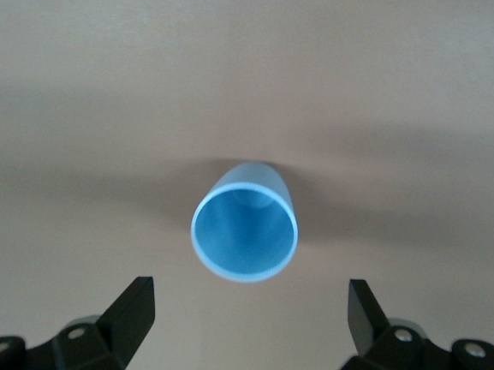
The depth of the cup is 0.296 m.
